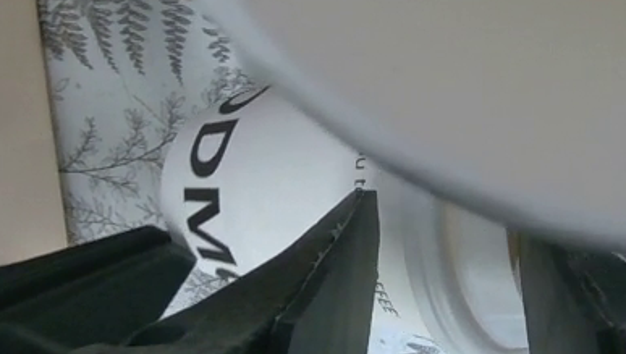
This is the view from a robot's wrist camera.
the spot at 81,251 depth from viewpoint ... 220 millimeters.
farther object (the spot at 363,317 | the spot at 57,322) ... The spot at 57,322.
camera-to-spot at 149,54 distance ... 286 millimeters.
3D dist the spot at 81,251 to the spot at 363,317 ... 116 millimeters.
